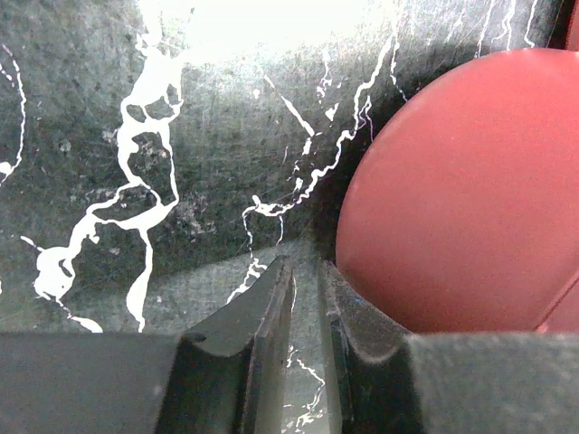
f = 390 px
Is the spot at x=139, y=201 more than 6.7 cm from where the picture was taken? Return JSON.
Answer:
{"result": true}
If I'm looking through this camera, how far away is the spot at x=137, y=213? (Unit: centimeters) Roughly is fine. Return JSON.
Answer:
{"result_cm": 13}
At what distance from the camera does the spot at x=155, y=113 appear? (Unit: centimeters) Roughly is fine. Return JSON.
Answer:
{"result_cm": 12}
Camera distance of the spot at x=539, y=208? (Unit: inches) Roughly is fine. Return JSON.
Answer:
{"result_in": 3}
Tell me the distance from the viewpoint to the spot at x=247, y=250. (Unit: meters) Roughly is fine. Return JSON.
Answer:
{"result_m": 0.16}
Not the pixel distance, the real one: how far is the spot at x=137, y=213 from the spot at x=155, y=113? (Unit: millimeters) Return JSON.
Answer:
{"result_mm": 34}
